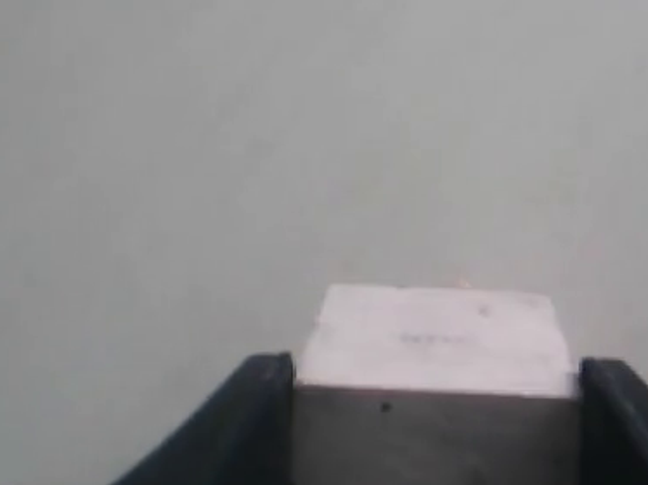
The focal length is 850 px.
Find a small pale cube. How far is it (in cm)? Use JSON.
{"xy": [435, 418], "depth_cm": 9.8}
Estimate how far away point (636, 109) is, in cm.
40.7
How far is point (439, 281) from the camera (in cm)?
39.4
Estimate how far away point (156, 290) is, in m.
0.40
